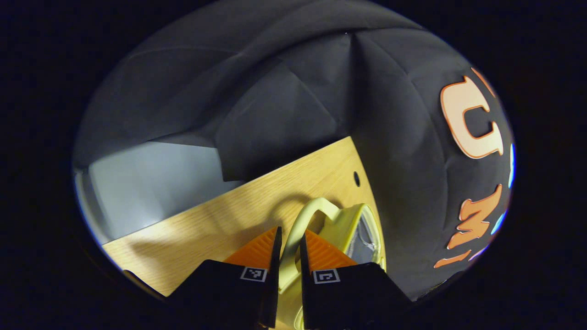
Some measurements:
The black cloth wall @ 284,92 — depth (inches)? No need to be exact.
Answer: 23
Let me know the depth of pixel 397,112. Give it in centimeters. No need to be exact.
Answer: 39
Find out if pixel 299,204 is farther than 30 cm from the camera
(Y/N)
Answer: N.
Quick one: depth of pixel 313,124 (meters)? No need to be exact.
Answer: 0.62
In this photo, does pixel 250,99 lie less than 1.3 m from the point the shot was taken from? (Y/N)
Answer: Y.
